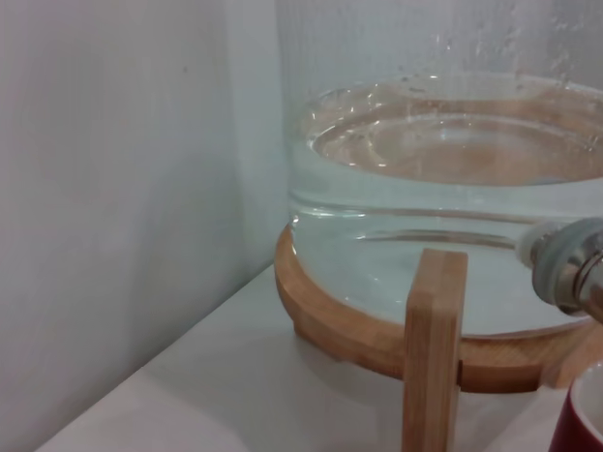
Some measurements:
The distance of the spot at x=344, y=268 from the faucet at x=574, y=272 is about 80 millimetres.
The distance between the lens and the spot at x=344, y=268 is 225 millimetres.
Comparing how far the faucet at x=574, y=272 and the spot at x=74, y=306 are from the camera, the nearer is the faucet at x=574, y=272.
The spot at x=324, y=358 lies at roughly 350 millimetres from the camera.
The depth of the spot at x=116, y=141 is 303 millimetres.
The spot at x=38, y=425 lies at roughly 309 millimetres from the camera.
